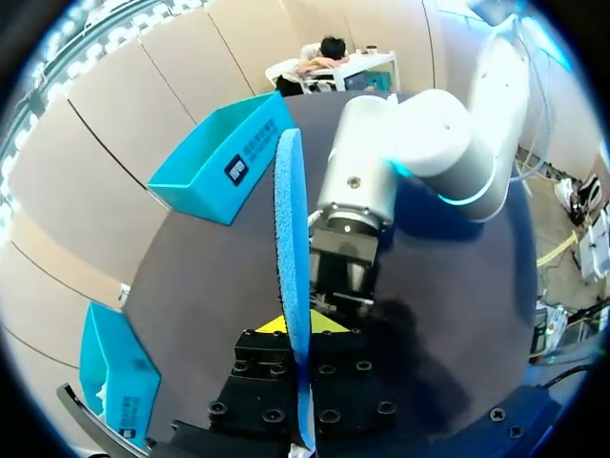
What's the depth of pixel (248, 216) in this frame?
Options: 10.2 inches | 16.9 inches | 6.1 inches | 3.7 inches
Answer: 16.9 inches
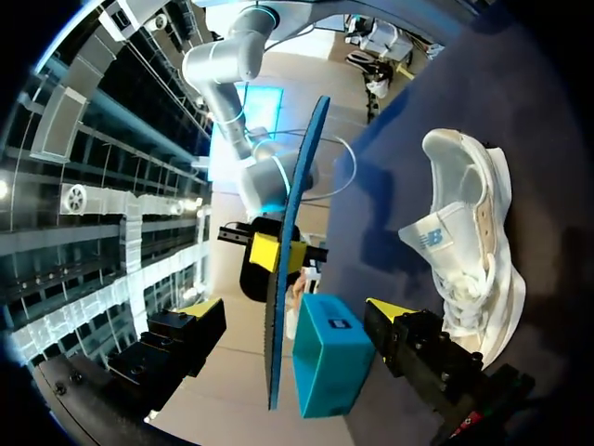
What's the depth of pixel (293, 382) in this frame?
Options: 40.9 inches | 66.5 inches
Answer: 66.5 inches
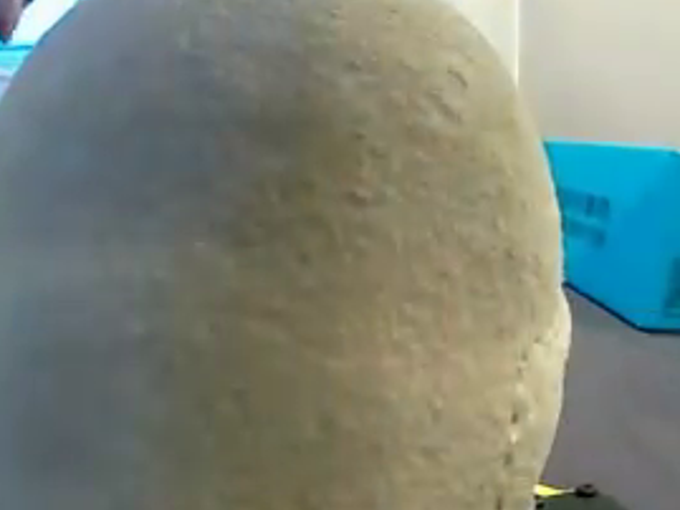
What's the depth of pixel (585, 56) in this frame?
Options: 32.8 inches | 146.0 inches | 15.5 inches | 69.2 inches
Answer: 69.2 inches
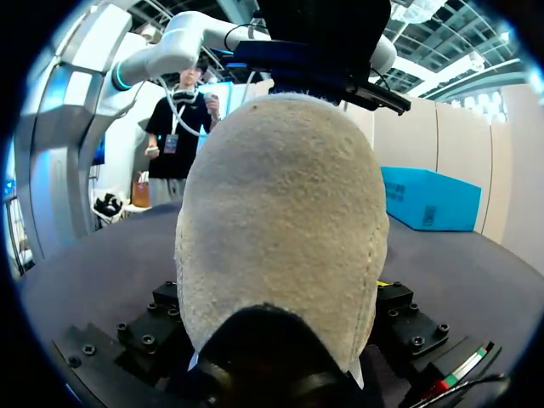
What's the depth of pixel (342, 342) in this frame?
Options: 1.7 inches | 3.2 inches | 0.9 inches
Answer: 1.7 inches
